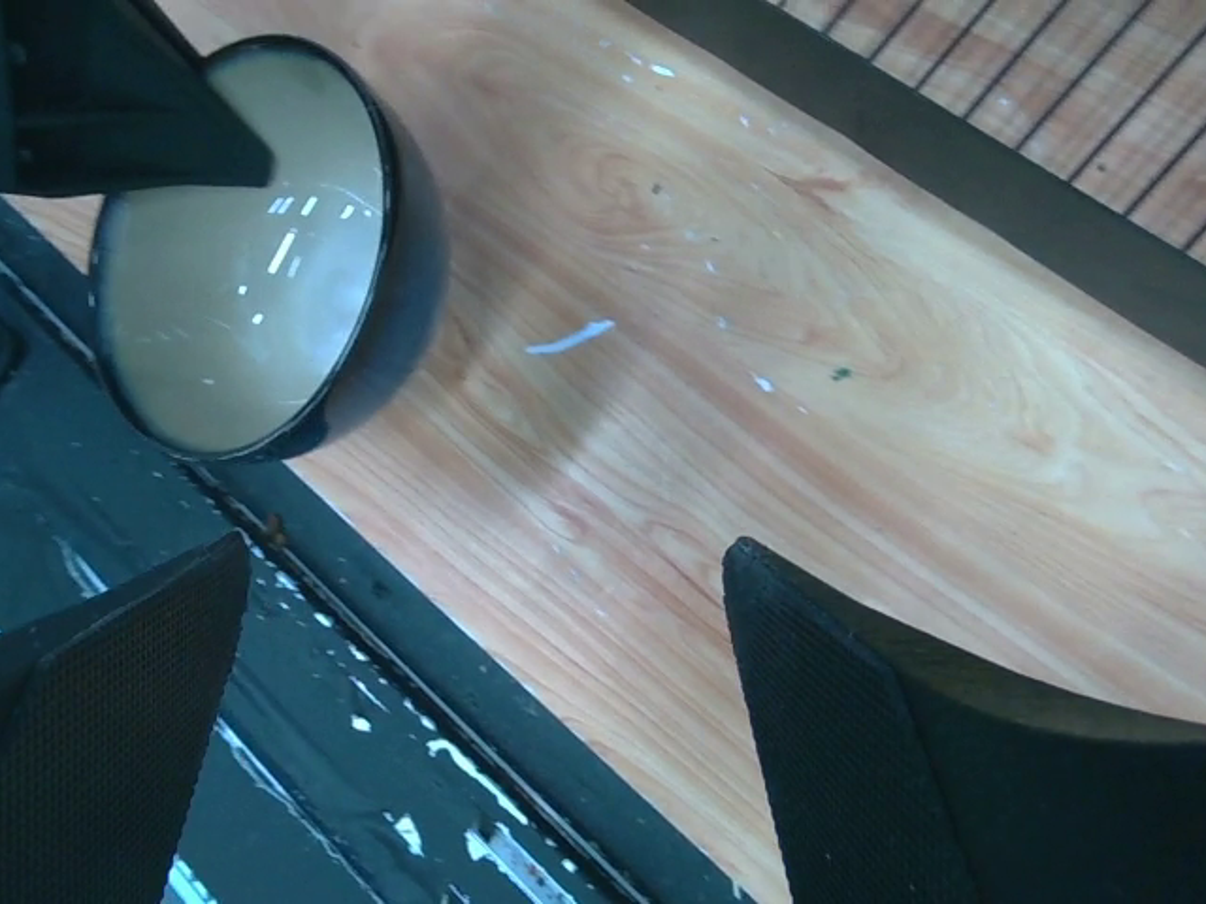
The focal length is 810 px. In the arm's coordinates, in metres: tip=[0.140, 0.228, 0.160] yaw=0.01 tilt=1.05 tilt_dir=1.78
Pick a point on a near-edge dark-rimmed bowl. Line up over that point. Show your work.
Near-edge dark-rimmed bowl: pixel (181, 409)
Spot straight below the gripper: (635, 563)
Offset right in the picture ≈ -0.120 m
Offset up in the picture ≈ 0.045 m
Picture right, in the arm's axes = (cos(yaw), sin(yaw)) = (cos(0.01), sin(0.01)) = (1.000, 0.010)
Picture up, in the arm's axes = (-sin(yaw), cos(yaw)) = (-0.010, 1.000)
Move = offset right · picture right + offset up · picture up = -0.120 · (1.000, 0.010) + 0.045 · (-0.010, 1.000) = (-0.120, 0.044) m
Goal = tip + move = (0.140, 0.228) + (-0.120, 0.044) = (0.020, 0.272) m
Distance to move = √((-0.120)² + 0.044²) = 0.128 m
Already lined up (within 0.02 m)? 0.128 ≥ 0.02, so no
